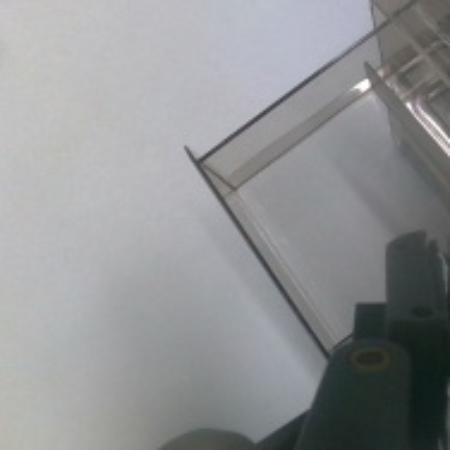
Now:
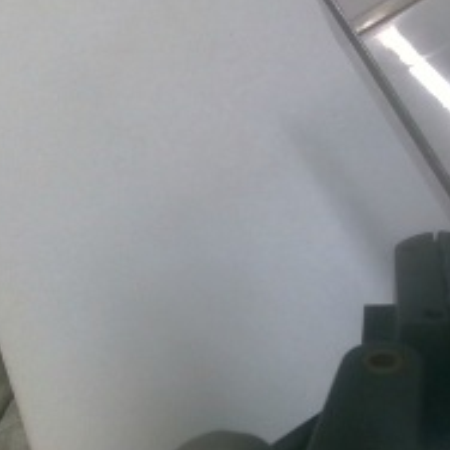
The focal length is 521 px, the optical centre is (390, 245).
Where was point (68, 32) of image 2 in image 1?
[8, 136]
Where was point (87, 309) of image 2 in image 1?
[51, 386]
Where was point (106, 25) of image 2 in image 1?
[44, 127]
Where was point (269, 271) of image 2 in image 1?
[206, 339]
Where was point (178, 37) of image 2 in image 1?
[110, 136]
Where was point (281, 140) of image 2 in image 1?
[208, 224]
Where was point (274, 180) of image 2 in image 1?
[204, 260]
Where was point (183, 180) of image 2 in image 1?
[126, 265]
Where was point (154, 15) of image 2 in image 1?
[87, 117]
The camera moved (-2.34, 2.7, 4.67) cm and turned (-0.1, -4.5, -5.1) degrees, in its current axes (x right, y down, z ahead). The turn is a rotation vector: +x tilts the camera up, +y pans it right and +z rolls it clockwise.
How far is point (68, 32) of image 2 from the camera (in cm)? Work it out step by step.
In image 1: (8, 136)
Lens distortion: small
With the camera's turn undone = (8, 136) rotated by (0.1, 4.5, 5.1) degrees = (78, 111)
Shift in y = 111 − 32 = 79 px
Pixels from centre = 111 − 245 = -134 px
Depth = (focal length × move down − pixels from centre × move ahead) / shift = (521 × 2.7 − (-134) × 4.67) / 79 = (1406.7 − (-625.78)) / 79 = 2032.48 / 79 = 25.7 cm
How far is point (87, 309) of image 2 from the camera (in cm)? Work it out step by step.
In image 1: (51, 386)
Lens distortion: small
With the camera's turn undone = (51, 386) rotated by (0.1, 4.5, 5.1) degrees = (96, 351)
Shift in y = 351 − 309 = 42 px
Pixels from centre = 351 − 245 = 106 px
Depth = (focal length × move down − pixels from centre × move ahead) / shift = (521 × 2.7 − 106 × 4.67) / 42 = (1406.7 − 495.02) / 42 = 911.68 / 42 = 21.7 cm
